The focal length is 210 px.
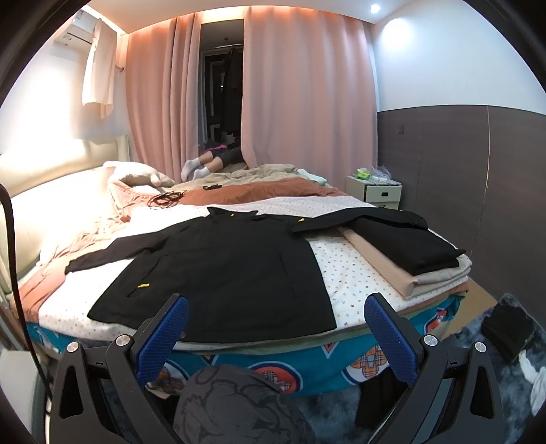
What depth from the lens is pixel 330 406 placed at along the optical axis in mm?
485

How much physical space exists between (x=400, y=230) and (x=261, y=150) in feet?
4.999

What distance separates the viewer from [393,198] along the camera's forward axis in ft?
5.430

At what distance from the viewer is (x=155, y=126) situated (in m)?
1.530

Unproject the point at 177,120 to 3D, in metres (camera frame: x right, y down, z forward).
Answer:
(-0.891, -1.031, 1.549)

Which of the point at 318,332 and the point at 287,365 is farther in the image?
the point at 287,365

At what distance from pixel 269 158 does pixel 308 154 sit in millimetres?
365

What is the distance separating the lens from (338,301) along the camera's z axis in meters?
0.409

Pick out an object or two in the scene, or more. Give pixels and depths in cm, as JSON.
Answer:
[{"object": "nightstand", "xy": [375, 193], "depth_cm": 162.4}]

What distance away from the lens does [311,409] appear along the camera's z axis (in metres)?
0.482

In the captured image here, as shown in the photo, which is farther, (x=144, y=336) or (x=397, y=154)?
(x=397, y=154)

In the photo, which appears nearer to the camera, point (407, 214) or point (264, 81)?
point (407, 214)

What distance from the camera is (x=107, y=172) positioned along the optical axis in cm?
122.1

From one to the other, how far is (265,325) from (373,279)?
0.275 metres

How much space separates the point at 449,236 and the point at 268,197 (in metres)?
1.328

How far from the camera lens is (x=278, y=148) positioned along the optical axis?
182.1 centimetres

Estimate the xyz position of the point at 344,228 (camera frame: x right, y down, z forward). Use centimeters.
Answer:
(22.7, -2.0, 66.7)

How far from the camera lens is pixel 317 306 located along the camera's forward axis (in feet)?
1.312
